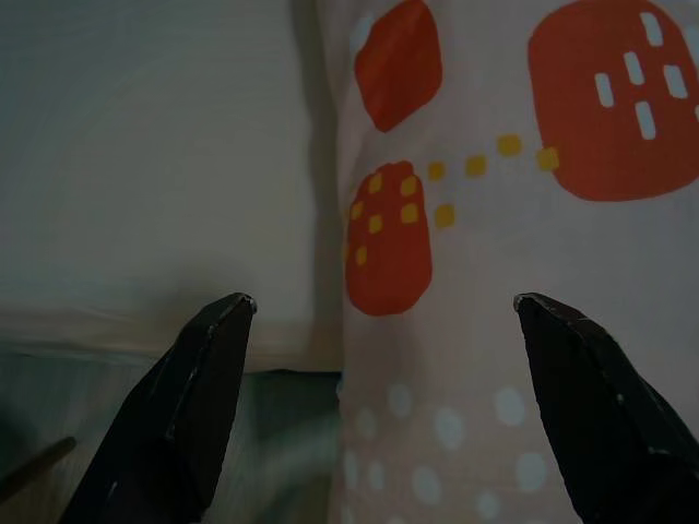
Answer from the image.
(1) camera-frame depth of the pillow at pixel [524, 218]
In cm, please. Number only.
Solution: 17.2
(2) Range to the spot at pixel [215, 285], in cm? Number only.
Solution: 31.1
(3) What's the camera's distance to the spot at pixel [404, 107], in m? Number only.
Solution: 0.209
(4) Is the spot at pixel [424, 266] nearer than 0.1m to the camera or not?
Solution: No
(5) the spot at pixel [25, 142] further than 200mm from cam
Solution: Yes
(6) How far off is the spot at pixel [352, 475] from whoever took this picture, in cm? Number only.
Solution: 19.9
